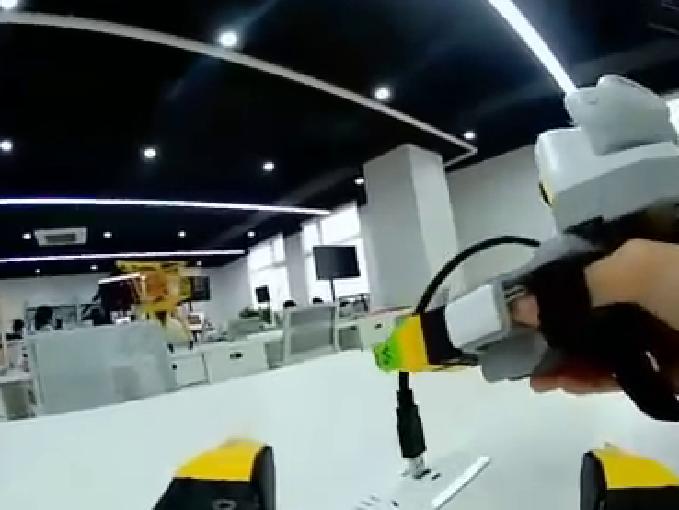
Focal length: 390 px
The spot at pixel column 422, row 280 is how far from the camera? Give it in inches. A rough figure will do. Around 161 in.
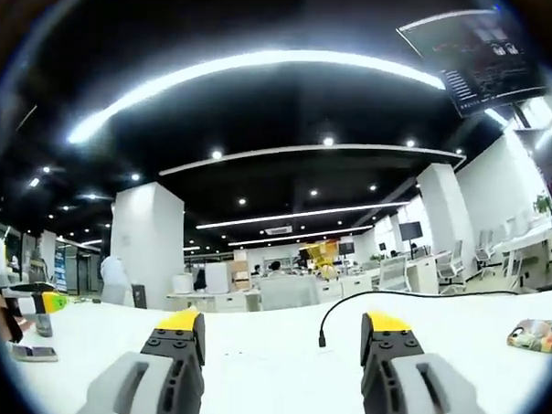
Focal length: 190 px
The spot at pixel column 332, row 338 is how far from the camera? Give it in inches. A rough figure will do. Around 16 in.
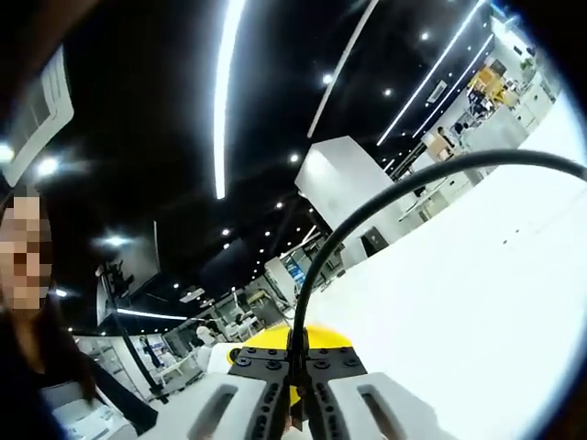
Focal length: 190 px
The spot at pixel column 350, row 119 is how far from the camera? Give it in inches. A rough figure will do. Around 138 in.
